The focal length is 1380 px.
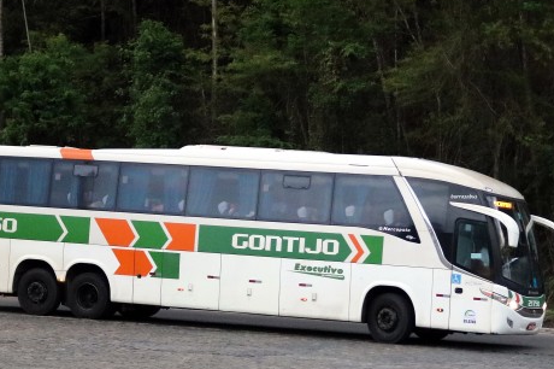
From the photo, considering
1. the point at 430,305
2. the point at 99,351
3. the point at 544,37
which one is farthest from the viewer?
the point at 544,37

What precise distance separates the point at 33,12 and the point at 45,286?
32.7 meters

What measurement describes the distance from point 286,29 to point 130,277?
70.2 ft

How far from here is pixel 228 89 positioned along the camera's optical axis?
46507 mm

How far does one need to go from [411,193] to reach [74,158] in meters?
6.82

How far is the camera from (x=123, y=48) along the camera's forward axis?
51.4m

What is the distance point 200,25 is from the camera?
50.3 meters

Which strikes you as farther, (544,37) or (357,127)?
(357,127)

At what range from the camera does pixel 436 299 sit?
74.9ft

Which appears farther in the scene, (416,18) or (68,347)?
(416,18)

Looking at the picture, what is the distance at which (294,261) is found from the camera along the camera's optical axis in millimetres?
23965

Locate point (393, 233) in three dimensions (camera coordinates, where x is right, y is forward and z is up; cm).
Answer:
(196, 2333, -82)

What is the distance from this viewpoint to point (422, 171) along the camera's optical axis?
2341cm

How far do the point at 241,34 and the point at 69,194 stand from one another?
20.8 m

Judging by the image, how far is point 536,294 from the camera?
23.0m

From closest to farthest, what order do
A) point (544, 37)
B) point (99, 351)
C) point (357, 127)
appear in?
1. point (99, 351)
2. point (544, 37)
3. point (357, 127)

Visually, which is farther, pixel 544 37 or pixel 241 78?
pixel 241 78

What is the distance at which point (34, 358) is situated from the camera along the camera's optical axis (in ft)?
58.7

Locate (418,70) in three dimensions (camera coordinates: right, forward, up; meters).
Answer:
(4.02, 39.20, 3.23)

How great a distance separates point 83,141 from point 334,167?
27.2 metres

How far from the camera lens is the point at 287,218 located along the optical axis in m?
24.2

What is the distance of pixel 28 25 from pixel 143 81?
10.4 meters

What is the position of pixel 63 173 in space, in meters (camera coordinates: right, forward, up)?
(-4.07, 26.27, 0.22)
